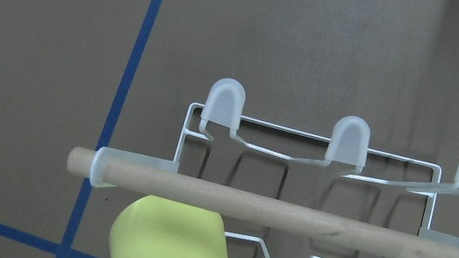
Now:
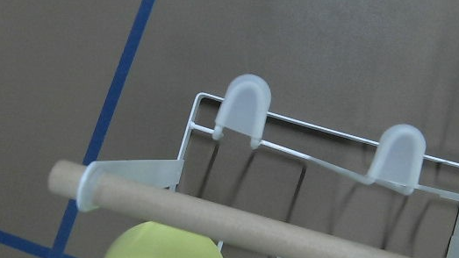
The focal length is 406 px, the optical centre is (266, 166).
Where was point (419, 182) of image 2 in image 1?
[387, 178]
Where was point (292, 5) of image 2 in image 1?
[273, 26]
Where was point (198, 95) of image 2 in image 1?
[192, 104]
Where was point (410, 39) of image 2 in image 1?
[377, 53]
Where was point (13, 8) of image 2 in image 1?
[29, 32]
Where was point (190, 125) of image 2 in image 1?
[184, 132]
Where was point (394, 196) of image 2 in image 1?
[368, 192]
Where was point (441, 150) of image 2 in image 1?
[408, 150]
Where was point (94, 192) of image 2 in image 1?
[103, 171]
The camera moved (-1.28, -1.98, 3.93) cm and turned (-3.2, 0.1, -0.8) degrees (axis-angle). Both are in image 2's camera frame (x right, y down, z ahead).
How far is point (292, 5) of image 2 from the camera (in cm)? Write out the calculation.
In image 1: (273, 26)
Lens distortion: small
Without the rotation = (273, 26) rotated by (3.2, -0.1, 0.8) degrees = (275, 0)
Disparity in x = 275 - 292 = -17 px
Pixels from centre = 275 - 266 = 9 px
Depth = (focal length * move right - pixels from centre * move ahead) / disparity = (406 * (-1.28) - 9 * 3.93) / (-17) = (-519.68 - 35.37) / (-17) = -555.05 / (-17) = 32.6 cm
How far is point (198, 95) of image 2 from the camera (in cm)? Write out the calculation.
In image 1: (192, 104)
Lens distortion: small
Without the rotation = (192, 104) rotated by (3.2, -0.1, 0.8) degrees = (192, 80)
Disparity in y = 80 - 95 = -15 px
Pixels from centre = 80 - 166 = -86 px
Depth = (focal length * move down - pixels from centre * move ahead) / disparity = (406 * (-1.98) - (-86) * 3.93) / (-15) = (-803.88 - (-337.98)) / (-15) = -465.9 / (-15) = 31.1 cm
